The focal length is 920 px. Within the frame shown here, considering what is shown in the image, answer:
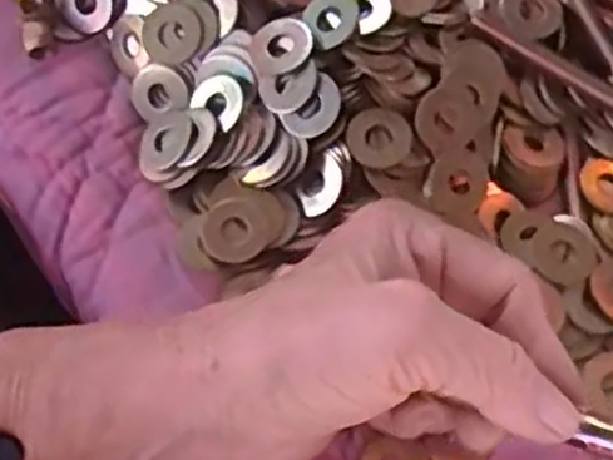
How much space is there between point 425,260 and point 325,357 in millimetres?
49

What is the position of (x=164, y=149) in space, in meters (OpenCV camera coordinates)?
(-0.055, -0.031, 0.353)

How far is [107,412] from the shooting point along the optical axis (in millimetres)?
257

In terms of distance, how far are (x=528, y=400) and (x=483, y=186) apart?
0.414 feet

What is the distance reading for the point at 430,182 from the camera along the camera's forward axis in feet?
1.162

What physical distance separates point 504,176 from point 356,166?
6.3 centimetres

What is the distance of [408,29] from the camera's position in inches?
14.22

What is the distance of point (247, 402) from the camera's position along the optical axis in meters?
0.248

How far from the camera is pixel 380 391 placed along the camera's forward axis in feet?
0.788

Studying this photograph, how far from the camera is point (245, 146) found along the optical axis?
350 mm

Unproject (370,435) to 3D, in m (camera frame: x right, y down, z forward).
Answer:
(0.023, 0.074, 0.335)

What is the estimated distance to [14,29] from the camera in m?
0.371

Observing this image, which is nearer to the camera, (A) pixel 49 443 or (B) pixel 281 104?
(A) pixel 49 443

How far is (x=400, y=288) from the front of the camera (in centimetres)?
24.1

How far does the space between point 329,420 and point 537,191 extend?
16.6 cm

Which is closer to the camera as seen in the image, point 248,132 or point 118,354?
point 118,354

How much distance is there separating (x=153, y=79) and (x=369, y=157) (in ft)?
0.300

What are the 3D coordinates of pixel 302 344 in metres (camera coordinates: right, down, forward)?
(-0.001, 0.030, 0.244)

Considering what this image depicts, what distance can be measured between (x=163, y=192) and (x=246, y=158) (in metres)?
0.036

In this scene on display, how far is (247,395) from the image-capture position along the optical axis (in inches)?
9.75
